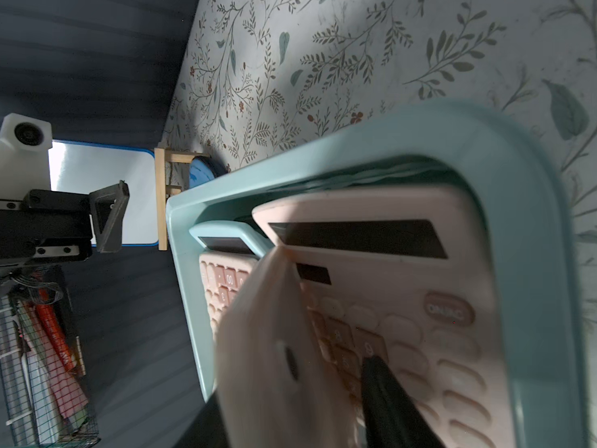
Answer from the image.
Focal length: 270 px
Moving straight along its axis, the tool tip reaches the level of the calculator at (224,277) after 11.6 centimeters.
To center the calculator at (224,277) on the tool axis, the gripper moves 7.3 centimeters to the left and 5.5 centimeters down.
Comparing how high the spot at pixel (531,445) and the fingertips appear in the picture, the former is lower.
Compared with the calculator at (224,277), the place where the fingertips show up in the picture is lower.
